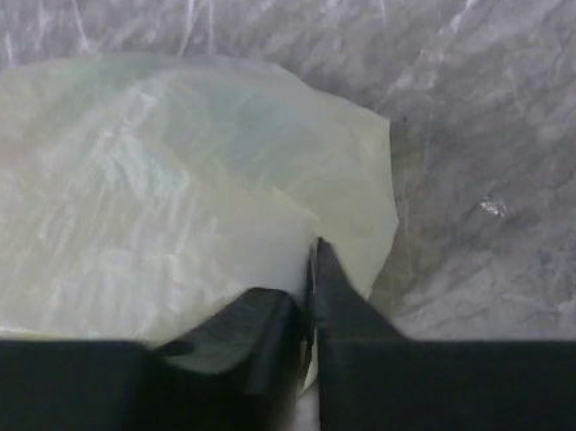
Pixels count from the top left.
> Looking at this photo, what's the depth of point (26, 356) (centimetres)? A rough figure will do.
4 centimetres
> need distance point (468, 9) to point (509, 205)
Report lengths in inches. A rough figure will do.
4 inches
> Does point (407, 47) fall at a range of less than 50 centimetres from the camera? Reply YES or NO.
YES
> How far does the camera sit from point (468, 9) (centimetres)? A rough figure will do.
22 centimetres
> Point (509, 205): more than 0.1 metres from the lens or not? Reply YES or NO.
YES
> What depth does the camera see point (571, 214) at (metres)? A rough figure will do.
0.19 metres
